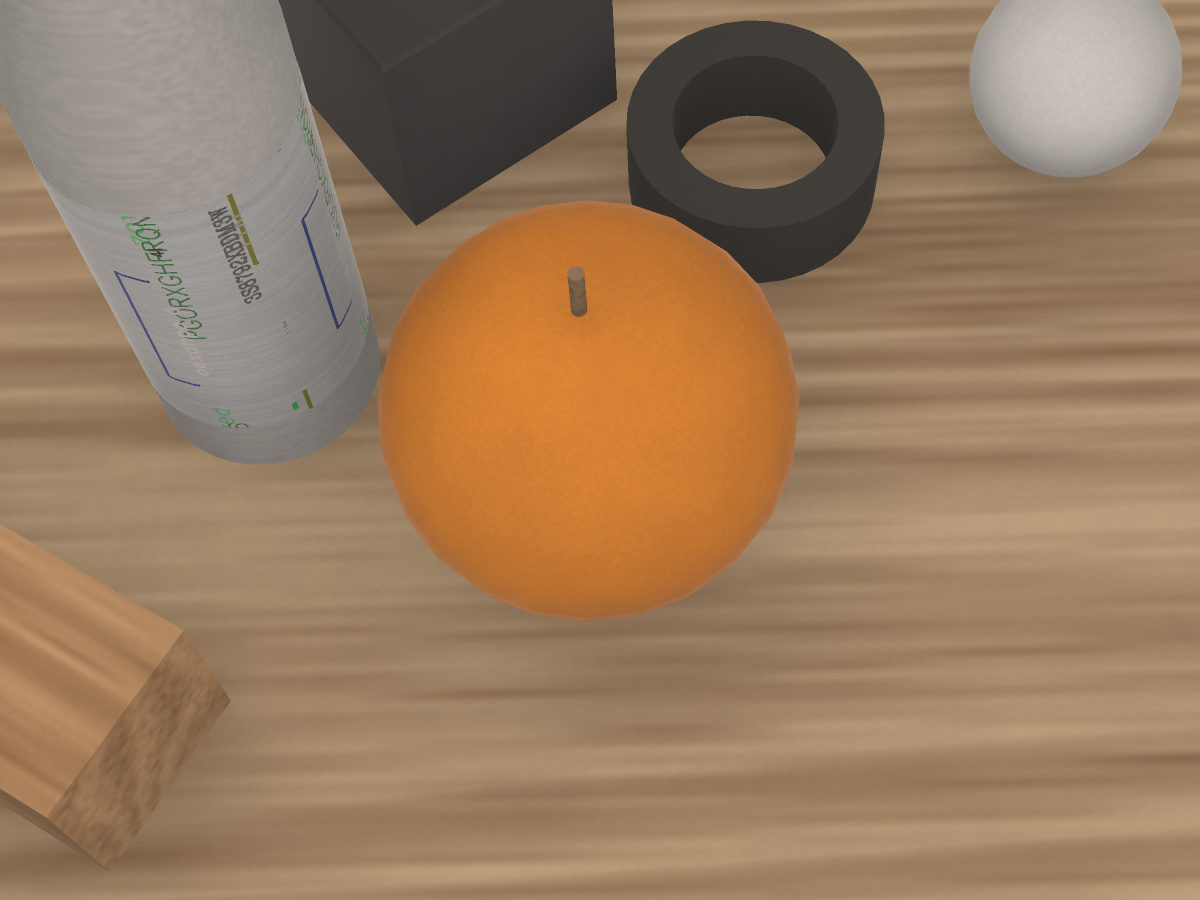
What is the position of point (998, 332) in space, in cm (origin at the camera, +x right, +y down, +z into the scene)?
(7.7, -2.3, 34.1)

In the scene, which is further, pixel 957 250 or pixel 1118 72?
pixel 957 250

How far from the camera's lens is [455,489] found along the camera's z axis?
275mm

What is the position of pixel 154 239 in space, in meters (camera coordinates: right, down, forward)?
(-0.067, -0.032, 0.267)

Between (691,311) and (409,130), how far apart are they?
86mm

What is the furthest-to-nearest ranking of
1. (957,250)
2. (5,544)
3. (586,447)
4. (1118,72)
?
(957,250)
(1118,72)
(5,544)
(586,447)

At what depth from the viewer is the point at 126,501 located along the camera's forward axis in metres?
0.33

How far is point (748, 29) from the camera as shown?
35.3 centimetres

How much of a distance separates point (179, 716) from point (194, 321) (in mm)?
66

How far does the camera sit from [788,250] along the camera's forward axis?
339mm

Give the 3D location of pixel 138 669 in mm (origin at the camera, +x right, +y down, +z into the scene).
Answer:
(-73, 35, 280)

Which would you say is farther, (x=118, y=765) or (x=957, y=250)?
(x=957, y=250)

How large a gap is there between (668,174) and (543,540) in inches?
3.77

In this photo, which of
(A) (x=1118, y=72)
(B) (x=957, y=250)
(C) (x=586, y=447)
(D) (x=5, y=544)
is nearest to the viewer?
(C) (x=586, y=447)

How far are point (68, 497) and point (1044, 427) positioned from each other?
0.600 ft

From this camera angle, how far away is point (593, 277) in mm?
274

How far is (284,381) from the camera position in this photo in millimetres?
311

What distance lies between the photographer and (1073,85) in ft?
1.07

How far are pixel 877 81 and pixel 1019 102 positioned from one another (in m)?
0.04

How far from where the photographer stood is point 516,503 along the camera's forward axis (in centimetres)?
27.0

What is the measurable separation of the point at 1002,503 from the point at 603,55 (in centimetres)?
11.8

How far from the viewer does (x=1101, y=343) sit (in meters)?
0.34

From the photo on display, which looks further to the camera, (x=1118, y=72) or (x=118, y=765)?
(x=1118, y=72)
